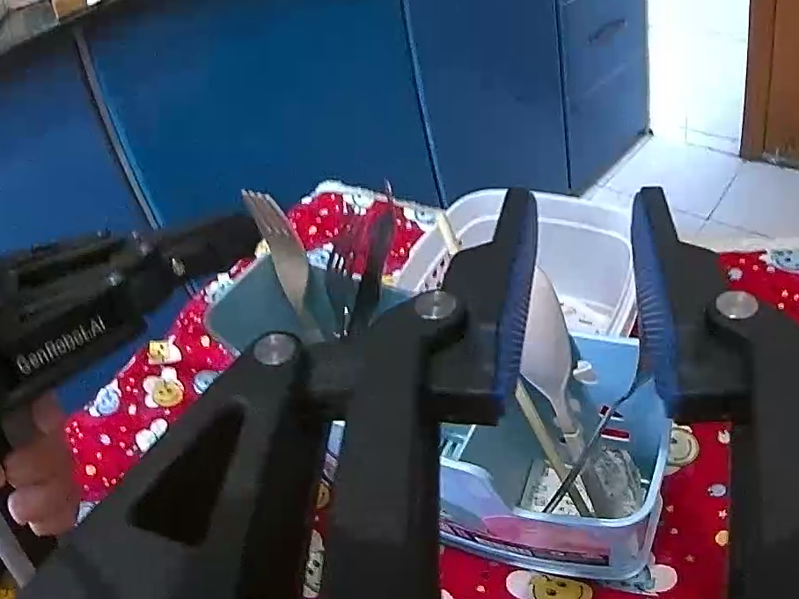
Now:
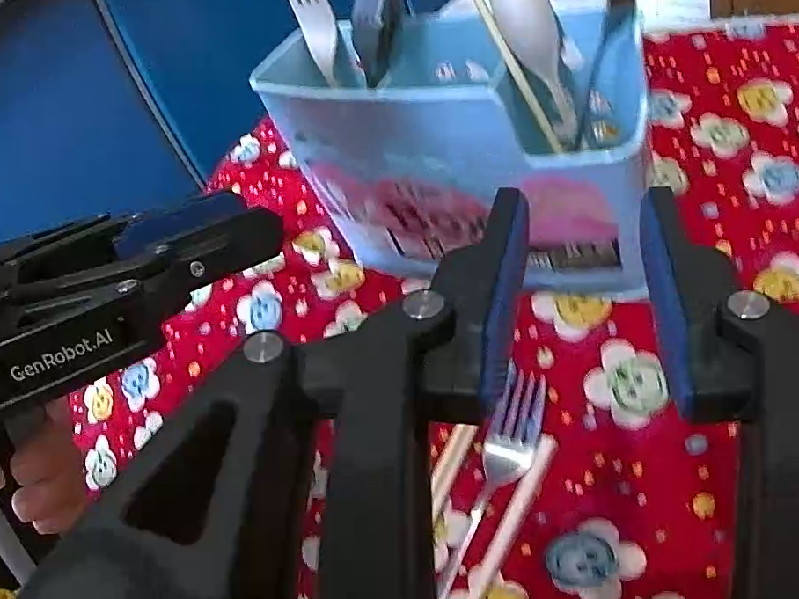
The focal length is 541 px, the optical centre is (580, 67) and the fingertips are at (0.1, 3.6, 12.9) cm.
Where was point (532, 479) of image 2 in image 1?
out of view
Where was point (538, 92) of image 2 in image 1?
[540, 407]
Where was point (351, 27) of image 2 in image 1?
[326, 269]
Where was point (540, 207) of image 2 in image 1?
[527, 533]
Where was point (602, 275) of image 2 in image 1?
[586, 567]
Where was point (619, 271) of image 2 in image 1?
[606, 567]
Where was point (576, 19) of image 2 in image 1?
[596, 345]
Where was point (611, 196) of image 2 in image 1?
[607, 538]
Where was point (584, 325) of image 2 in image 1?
out of view
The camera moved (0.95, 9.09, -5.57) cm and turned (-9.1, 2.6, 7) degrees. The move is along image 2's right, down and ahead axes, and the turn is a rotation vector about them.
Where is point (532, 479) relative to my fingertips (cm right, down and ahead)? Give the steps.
In image 1: out of view, so can't triangulate
Depth ~ 17.9 cm
Right of the camera ~ -2.0 cm
Down from the camera ~ 17.4 cm
From the fingertips = (right, down, depth) - fingertips = (-2.0, 17.4, 17.9) - (0.1, 3.6, 12.9) = (-2.1, 13.8, 5.0) cm
Is that point where the fingertips would close? no
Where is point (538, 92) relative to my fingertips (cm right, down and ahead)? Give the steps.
In image 1: (540, 407)
Lens distortion: too large to triangulate
Depth ~ 25.5 cm
Right of the camera = (x - centre x) * depth / focal length = (538 - 580) * 25.5 / 541 = -2.0 cm
Down from the camera = (y - centre y) * depth / focal length = (92 - 67) * 25.5 / 541 = 1.2 cm
From the fingertips = (right, down, depth) - fingertips = (-2.0, 1.2, 25.5) - (0.1, 3.6, 12.9) = (-2.1, -2.4, 12.6) cm
Is that point where the fingertips would close? no
